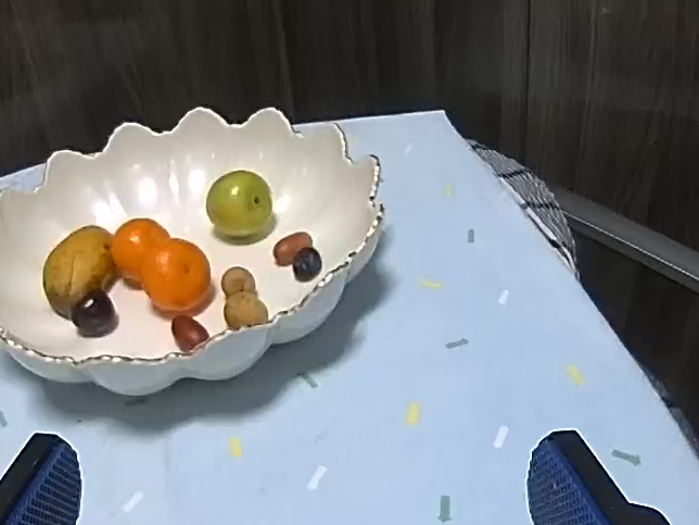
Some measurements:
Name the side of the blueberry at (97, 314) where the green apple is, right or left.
right
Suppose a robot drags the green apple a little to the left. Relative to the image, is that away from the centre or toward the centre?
away from the centre
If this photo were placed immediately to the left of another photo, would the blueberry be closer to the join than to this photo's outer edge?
no
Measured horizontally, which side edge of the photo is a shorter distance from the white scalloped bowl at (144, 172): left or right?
left
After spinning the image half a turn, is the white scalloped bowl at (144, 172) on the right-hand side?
yes
